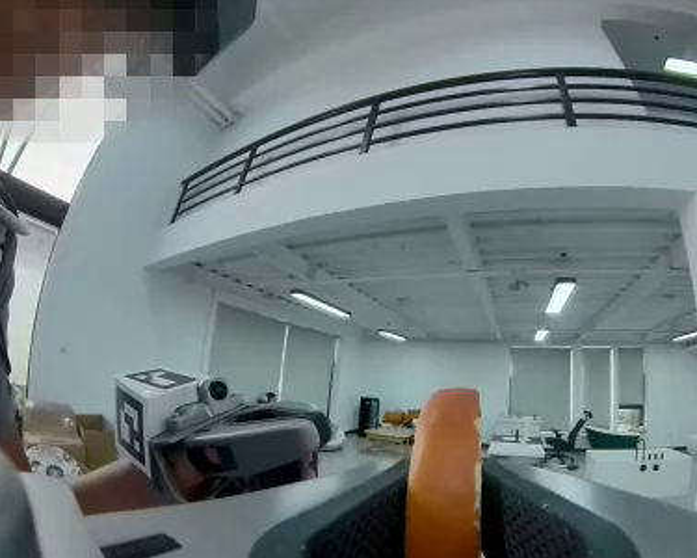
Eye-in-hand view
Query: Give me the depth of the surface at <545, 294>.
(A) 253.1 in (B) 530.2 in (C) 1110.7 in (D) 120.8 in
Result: D
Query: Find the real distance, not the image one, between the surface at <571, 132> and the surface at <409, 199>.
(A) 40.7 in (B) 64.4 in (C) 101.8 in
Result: A
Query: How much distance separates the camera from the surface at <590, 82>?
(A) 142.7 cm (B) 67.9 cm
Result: A
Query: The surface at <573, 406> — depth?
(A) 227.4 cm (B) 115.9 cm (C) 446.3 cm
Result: C
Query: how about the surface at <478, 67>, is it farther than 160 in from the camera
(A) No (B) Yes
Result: A
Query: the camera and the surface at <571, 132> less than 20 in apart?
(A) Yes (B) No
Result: B
